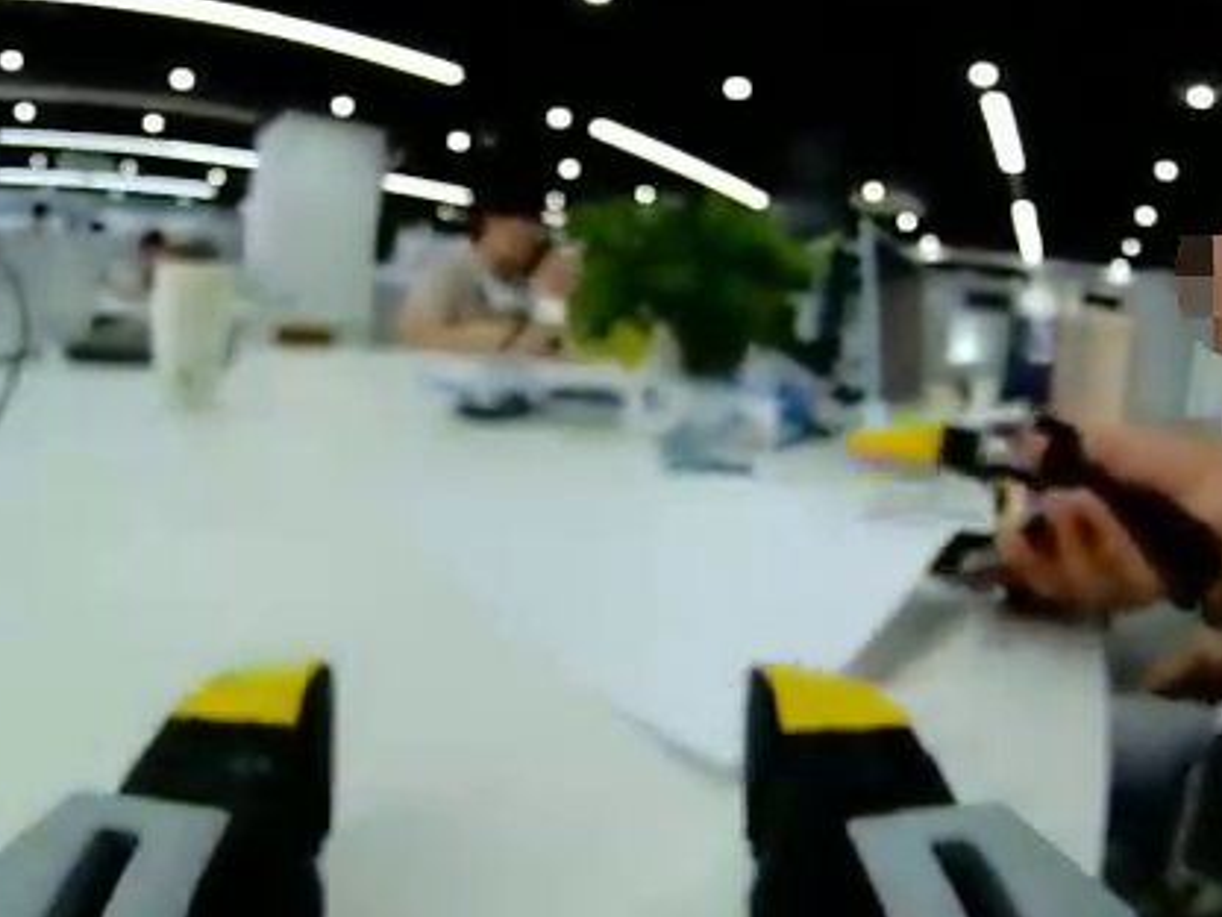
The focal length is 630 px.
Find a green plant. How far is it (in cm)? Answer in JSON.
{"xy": [703, 268], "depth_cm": 62.0}
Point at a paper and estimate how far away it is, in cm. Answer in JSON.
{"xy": [659, 580], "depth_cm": 27.6}
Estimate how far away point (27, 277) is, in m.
1.081
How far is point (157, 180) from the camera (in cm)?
473.5
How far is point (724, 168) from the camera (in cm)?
533.8
